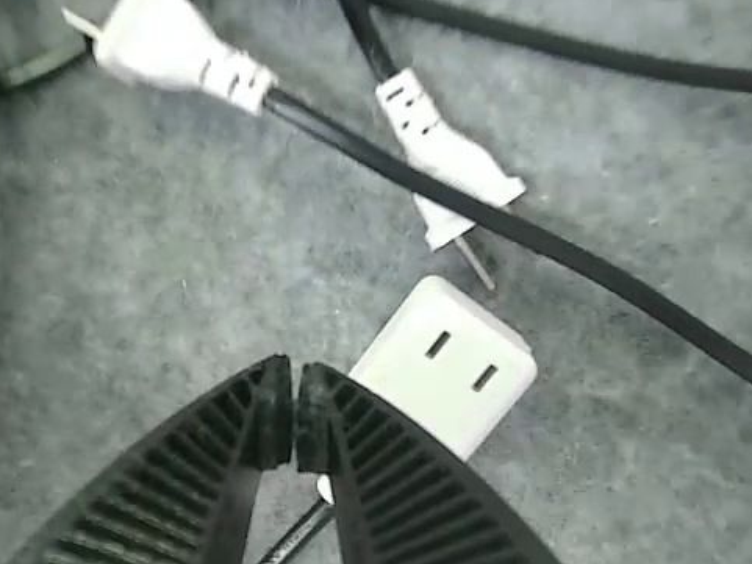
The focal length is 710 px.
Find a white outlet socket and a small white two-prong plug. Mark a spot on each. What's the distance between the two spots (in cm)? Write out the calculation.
White outlet socket: at (443, 366), depth ≈ 15.4 cm
Small white two-prong plug: at (451, 177), depth ≈ 16.6 cm
Offset across the image ≈ 4.3 cm
Depth offset = 16.6 − 15.4 = 1.2 cm
Distance = √(offset across the image² + depth offset²) = √(4.3² + 1.2²) = 4.5 cm
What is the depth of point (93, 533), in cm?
8.7
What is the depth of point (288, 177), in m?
0.183
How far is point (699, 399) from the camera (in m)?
0.172
